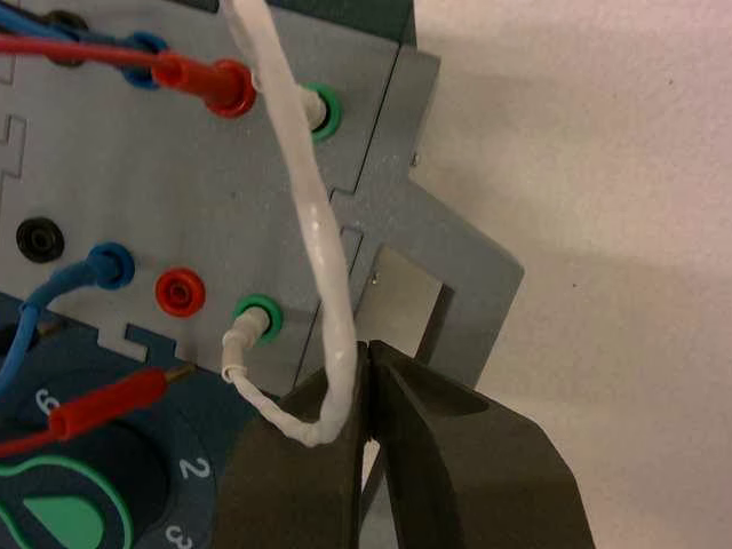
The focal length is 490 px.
Please report the distance between the lens and the surface at (535, 435).
(A) 0.080 metres
(B) 0.137 metres
Answer: A
What distance separates the surface at (611, 101) from the camera?
(A) 0.074 metres
(B) 0.189 metres
(C) 0.118 metres
Answer: B
So which is further, the surface at (283, 164) or the surface at (557, 482)?
(A) the surface at (557, 482)
(B) the surface at (283, 164)
Answer: B
What's the depth to the surface at (22, 205)?
(A) 0.134 metres
(B) 0.251 metres
Answer: A
